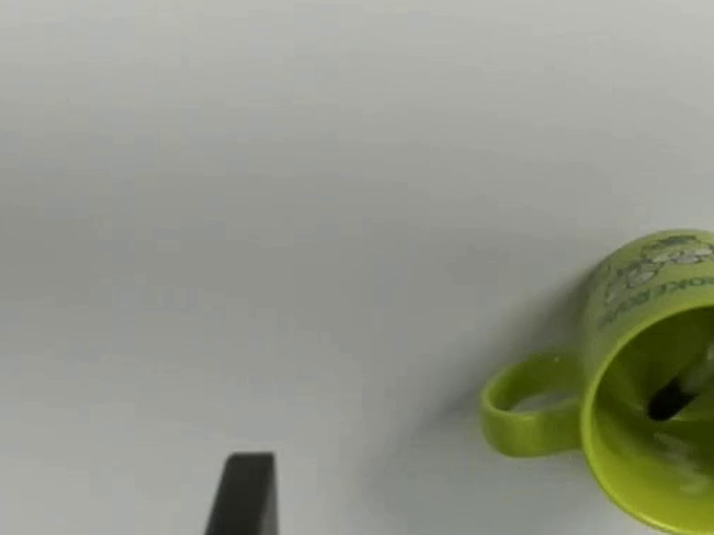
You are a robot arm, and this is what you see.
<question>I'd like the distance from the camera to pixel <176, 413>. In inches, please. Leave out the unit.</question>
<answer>18.5</answer>
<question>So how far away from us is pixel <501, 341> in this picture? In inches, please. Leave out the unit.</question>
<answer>17.1</answer>
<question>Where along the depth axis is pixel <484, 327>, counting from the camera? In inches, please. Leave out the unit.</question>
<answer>17.1</answer>
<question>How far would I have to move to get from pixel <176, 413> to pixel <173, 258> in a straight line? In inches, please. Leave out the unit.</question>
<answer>2.9</answer>
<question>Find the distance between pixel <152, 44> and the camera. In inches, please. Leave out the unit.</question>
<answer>16.6</answer>
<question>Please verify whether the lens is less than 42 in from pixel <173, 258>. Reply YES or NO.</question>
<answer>YES</answer>
